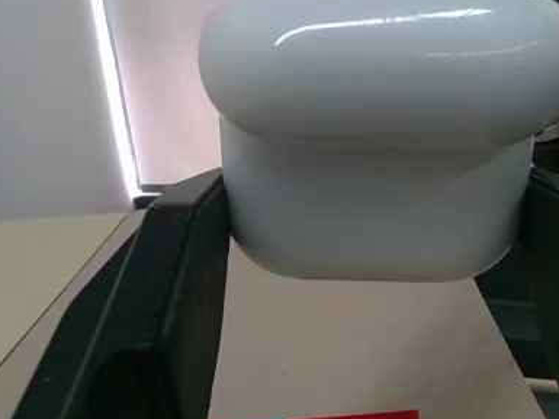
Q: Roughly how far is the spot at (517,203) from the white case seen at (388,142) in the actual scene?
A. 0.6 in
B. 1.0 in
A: B. 1.0 in
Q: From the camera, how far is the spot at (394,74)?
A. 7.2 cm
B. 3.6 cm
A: A. 7.2 cm
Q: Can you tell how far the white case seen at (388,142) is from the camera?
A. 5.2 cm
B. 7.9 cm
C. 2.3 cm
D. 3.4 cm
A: B. 7.9 cm
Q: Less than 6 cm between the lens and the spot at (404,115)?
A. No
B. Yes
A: A. No
